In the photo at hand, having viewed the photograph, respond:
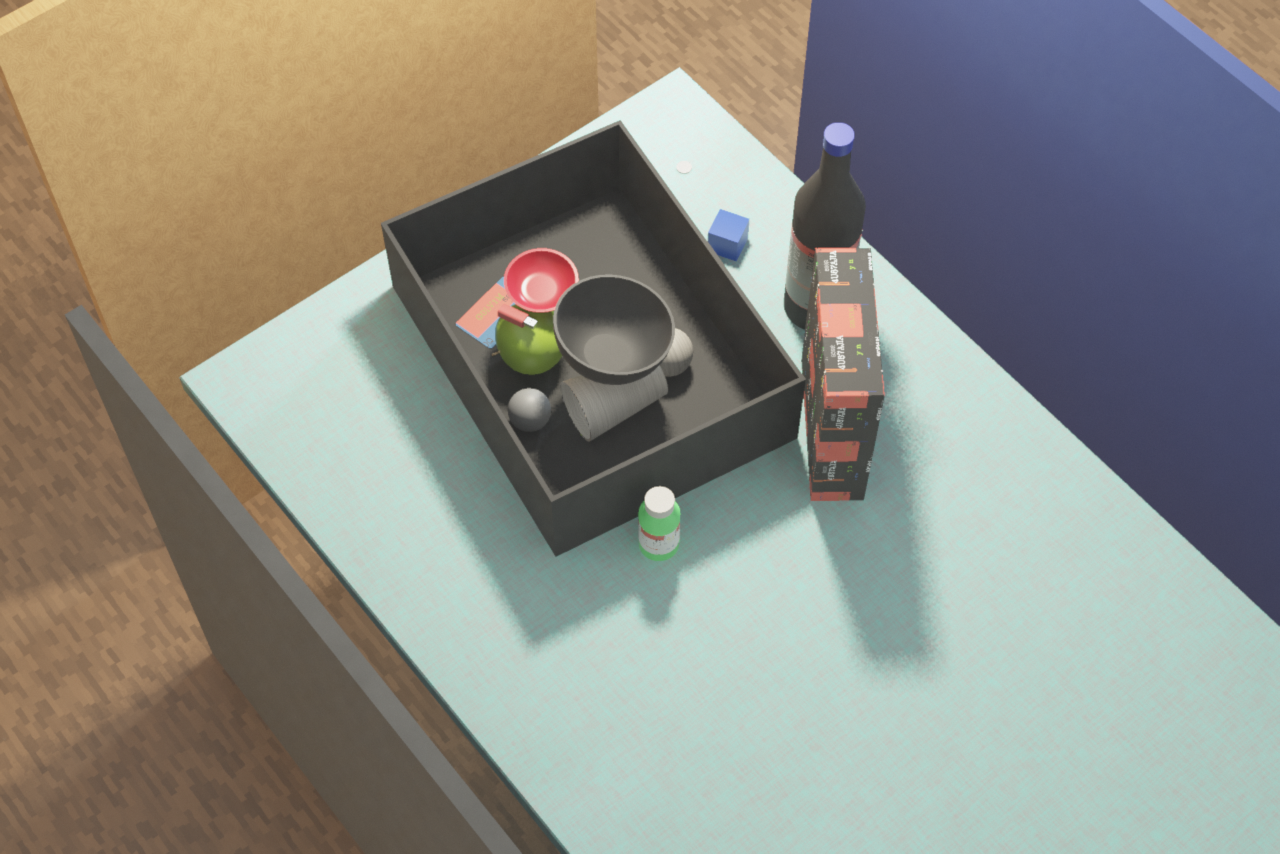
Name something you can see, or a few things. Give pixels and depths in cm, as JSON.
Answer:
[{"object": "block", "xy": [728, 234], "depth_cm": 226.9}, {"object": "bottle", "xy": [822, 218], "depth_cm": 207.7}]

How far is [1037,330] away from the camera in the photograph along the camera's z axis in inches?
101.18

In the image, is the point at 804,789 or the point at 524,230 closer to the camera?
the point at 804,789

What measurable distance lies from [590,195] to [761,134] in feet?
3.068

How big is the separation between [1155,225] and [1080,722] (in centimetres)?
59.4

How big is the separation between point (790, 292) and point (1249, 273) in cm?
49.7

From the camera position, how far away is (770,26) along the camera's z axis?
3.325 m

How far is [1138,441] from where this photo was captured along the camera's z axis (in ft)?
8.275

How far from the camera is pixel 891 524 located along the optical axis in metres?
2.116

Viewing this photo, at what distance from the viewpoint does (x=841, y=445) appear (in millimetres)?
2031

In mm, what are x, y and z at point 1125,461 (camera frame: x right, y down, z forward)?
(630, 45, 2574)

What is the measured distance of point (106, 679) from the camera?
8.889ft

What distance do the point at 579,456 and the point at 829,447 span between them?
287mm

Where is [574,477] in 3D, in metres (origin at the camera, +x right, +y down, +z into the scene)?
(-0.071, 0.054, 2.143)

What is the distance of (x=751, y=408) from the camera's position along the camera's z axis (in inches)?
81.02

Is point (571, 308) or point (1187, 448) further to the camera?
point (1187, 448)

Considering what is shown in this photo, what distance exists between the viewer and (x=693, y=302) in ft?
7.420

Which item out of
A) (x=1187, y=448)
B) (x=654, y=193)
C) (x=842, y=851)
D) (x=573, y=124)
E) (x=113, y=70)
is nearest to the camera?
(x=842, y=851)
